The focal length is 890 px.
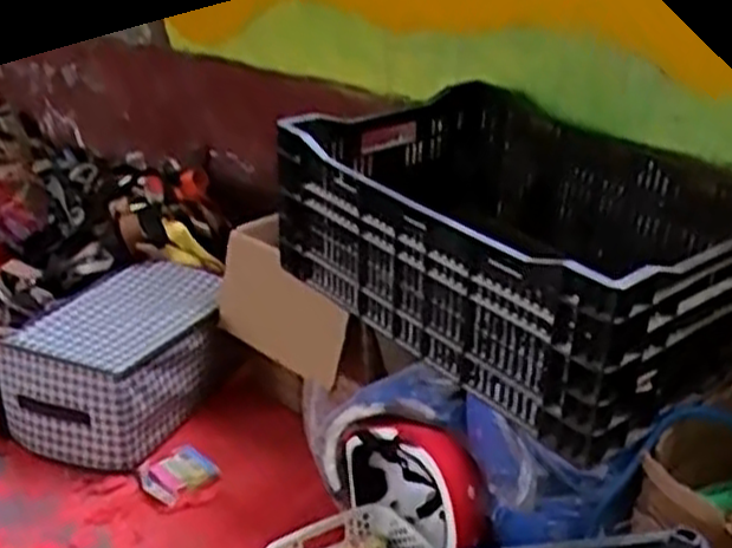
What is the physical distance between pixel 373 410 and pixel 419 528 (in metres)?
0.189

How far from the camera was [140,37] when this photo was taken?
2266mm

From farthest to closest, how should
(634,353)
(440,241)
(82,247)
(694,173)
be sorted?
(82,247) → (694,173) → (440,241) → (634,353)

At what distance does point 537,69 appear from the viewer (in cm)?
143.1

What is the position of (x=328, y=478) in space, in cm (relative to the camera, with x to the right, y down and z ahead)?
(-5.5, 29.8, 130.0)

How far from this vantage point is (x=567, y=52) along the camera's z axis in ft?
4.445

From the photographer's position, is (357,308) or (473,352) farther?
(357,308)

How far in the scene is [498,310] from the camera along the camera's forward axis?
1.003 m

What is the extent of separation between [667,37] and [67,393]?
1.059 m

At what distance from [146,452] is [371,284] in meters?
0.587

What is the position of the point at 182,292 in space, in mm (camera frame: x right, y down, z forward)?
(-364, 36, 1793)

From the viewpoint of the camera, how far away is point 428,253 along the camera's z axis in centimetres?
106.6

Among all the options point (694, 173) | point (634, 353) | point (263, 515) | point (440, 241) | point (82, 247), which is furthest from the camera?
point (82, 247)

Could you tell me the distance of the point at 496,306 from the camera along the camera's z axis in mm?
1007

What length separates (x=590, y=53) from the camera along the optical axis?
1.314 m

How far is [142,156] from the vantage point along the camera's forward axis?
8.352 feet

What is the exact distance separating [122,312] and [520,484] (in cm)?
89.6

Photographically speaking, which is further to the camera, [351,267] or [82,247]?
[82,247]

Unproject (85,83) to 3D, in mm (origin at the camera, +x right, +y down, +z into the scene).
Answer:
(-716, -488, 2319)

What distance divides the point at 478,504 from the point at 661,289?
1.255ft

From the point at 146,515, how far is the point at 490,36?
931mm

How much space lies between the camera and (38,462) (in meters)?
1.541

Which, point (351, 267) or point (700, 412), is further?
point (351, 267)
